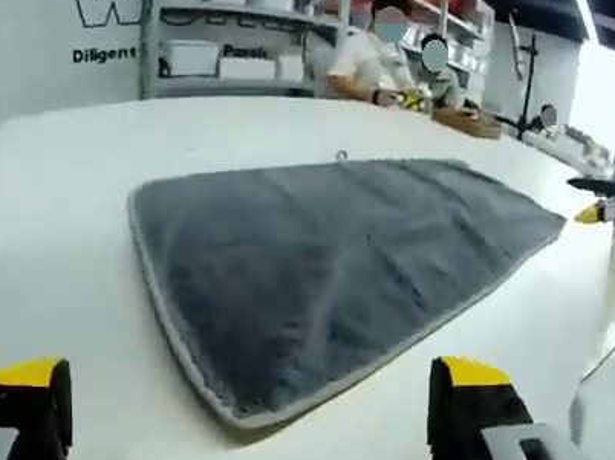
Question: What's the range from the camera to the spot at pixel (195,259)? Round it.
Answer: The depth is 26 cm.

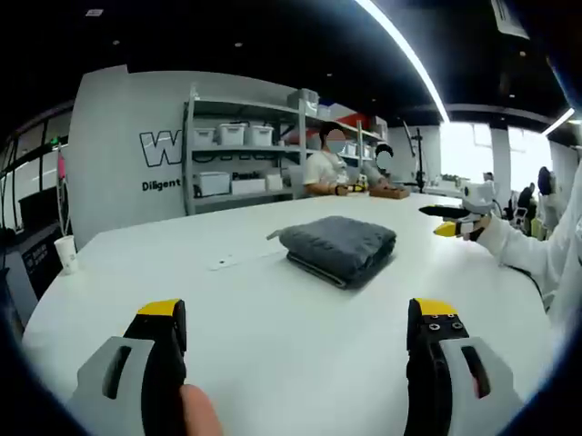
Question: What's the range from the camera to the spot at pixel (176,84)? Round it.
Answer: The depth is 177 cm.

